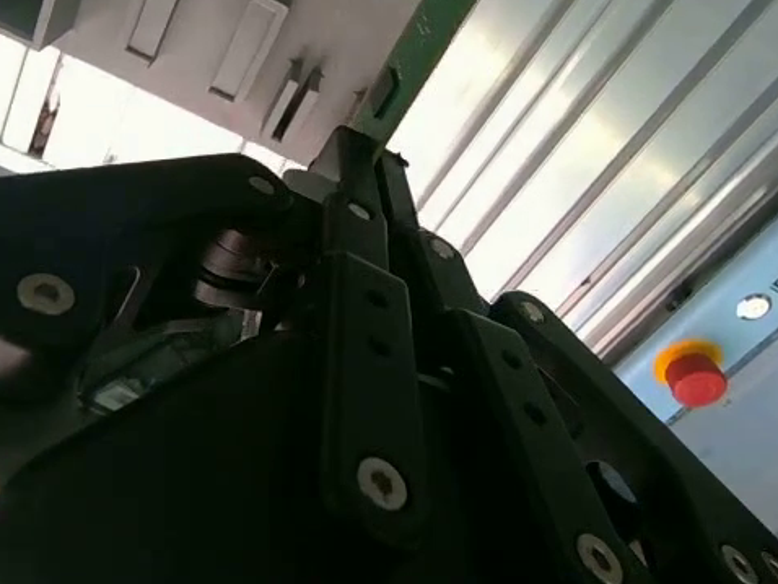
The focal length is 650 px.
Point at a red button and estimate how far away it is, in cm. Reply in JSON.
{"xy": [699, 383], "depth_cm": 34.9}
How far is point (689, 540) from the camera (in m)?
0.09
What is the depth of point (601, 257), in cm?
37.4
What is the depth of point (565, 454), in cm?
8.1
